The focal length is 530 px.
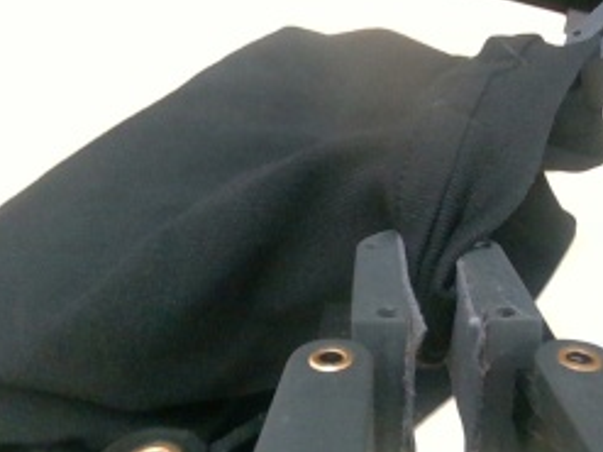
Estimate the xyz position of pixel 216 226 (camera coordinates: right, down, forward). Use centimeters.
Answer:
(-2.3, 0.0, 15.1)

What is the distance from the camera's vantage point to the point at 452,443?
6.09 inches

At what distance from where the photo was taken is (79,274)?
0.550 feet

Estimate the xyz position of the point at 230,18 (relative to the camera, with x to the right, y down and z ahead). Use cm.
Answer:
(-4.5, -13.8, 36.6)

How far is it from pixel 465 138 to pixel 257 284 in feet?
0.236

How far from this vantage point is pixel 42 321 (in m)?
0.150

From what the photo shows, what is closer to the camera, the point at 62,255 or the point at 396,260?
the point at 396,260

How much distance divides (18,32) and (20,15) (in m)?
0.027

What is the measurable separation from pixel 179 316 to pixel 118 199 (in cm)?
6.4

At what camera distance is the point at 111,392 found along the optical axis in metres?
0.142

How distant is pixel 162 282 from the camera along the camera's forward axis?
0.145 metres

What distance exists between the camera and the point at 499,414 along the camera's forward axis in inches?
3.02

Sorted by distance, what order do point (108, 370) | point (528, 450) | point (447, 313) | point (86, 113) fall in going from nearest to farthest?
1. point (528, 450)
2. point (447, 313)
3. point (108, 370)
4. point (86, 113)

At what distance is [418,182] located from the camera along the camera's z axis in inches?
4.96

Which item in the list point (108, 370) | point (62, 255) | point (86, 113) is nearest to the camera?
point (108, 370)

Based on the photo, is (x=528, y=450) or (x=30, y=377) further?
(x=30, y=377)

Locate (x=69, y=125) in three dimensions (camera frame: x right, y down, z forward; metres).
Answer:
(-0.108, -0.047, 0.270)

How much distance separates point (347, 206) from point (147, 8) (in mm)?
282

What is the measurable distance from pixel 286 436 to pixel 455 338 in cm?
4.6

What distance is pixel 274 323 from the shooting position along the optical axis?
15.8cm

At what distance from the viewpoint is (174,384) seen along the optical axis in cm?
14.8

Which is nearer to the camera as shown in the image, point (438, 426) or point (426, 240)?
point (426, 240)

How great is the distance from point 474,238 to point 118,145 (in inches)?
5.88
